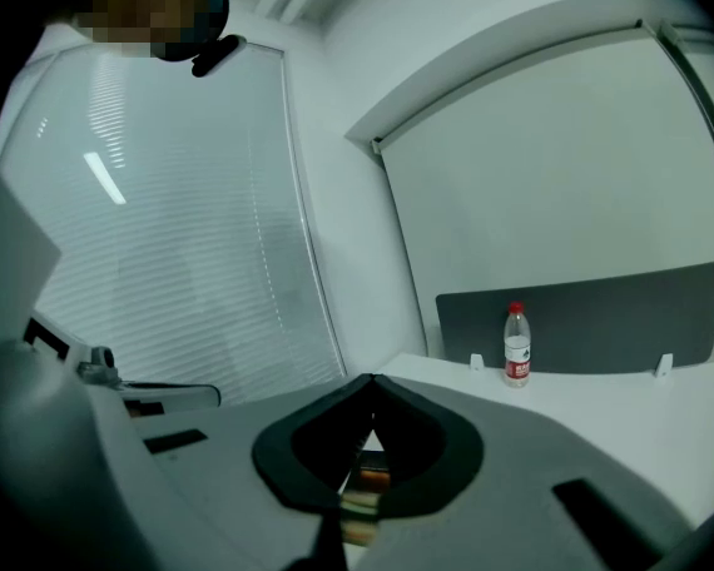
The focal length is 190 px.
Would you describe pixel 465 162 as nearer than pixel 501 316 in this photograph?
No

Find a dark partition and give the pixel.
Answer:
(584, 319)

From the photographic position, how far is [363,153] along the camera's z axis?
30.89 inches

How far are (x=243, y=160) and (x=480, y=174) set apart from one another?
78.0 centimetres

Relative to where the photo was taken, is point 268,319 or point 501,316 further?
point 268,319

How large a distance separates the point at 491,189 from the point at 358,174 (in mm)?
537

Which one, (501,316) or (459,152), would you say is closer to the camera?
(501,316)

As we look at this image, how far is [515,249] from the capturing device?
46.8cm

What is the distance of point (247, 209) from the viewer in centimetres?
51.1

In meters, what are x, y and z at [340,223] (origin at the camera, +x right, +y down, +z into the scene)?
(-0.064, -0.230, 0.678)

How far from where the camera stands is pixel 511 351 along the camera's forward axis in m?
0.35

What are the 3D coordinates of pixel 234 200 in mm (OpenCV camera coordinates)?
(-370, -250, 489)

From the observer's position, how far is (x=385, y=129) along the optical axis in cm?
70.5

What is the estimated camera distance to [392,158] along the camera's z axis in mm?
735

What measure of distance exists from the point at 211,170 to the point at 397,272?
2.590 ft

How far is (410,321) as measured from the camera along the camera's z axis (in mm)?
846

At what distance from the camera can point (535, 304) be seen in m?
0.33

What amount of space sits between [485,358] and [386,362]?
38.8cm
